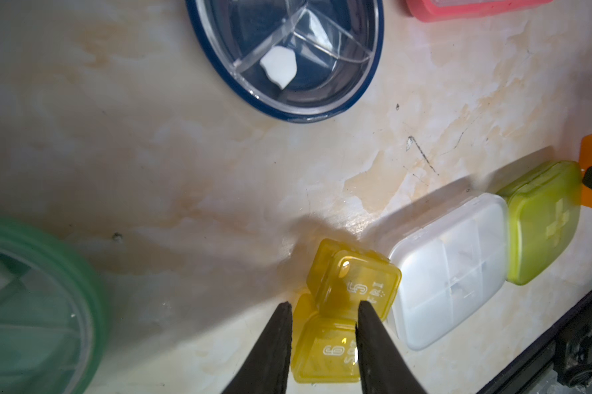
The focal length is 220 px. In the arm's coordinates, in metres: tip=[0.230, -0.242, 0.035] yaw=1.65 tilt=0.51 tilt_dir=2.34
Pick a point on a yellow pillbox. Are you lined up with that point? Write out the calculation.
Yellow pillbox: pixel (325, 354)
Spot straight below the gripper: (317, 314)
Offset right in the image ~ 0.002 m
Offset up in the image ~ -0.017 m
Image right, in the arm's axes = (cos(yaw), sin(yaw)) = (cos(1.65), sin(1.65)) = (-0.079, 0.997)
Image up, in the arm's axes = (-sin(yaw), cos(yaw)) = (-0.997, -0.079)
Move = offset right * image right + offset up * image up = 0.002 * (-0.079, 0.997) + (-0.017) * (-0.997, -0.079) = (0.017, 0.003) m
New position = tip + move = (0.230, -0.242) + (0.017, 0.003) = (0.247, -0.239) m
Length of the move = sqrt(0.017**2 + 0.003**2) = 0.017 m
Lined up (within 0.02 m)? 0.017 < 0.02, so yes
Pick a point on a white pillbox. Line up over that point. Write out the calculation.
White pillbox: pixel (446, 272)
Spot straight below the gripper: (317, 314)
Offset right in the image ~ 0.081 m
Offset up in the image ~ 0.002 m
Image right, in the arm's axes = (cos(yaw), sin(yaw)) = (cos(1.65), sin(1.65)) = (-0.079, 0.997)
Image up, in the arm's axes = (-sin(yaw), cos(yaw)) = (-0.997, -0.079)
Move = offset right * image right + offset up * image up = 0.081 * (-0.079, 0.997) + 0.002 * (-0.997, -0.079) = (-0.008, 0.081) m
New position = tip + move = (0.230, -0.242) + (-0.008, 0.081) = (0.222, -0.161) m
Length of the move = sqrt((-0.008)**2 + 0.081**2) = 0.081 m
Lined up before moving (within 0.02 m)? 0.081 >= 0.02, so no
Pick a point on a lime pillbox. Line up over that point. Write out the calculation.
Lime pillbox: pixel (542, 220)
Spot straight below the gripper: (317, 314)
Offset right in the image ~ 0.177 m
Offset up in the image ~ 0.021 m
Image right, in the arm's axes = (cos(yaw), sin(yaw)) = (cos(1.65), sin(1.65)) = (-0.079, 0.997)
Image up, in the arm's axes = (-sin(yaw), cos(yaw)) = (-0.997, -0.079)
Move = offset right * image right + offset up * image up = 0.177 * (-0.079, 0.997) + 0.021 * (-0.997, -0.079) = (-0.035, 0.175) m
New position = tip + move = (0.230, -0.242) + (-0.035, 0.175) = (0.195, -0.067) m
Length of the move = sqrt((-0.035)**2 + 0.175**2) = 0.178 m
Lined up before moving (within 0.02 m)? 0.178 >= 0.02, so no
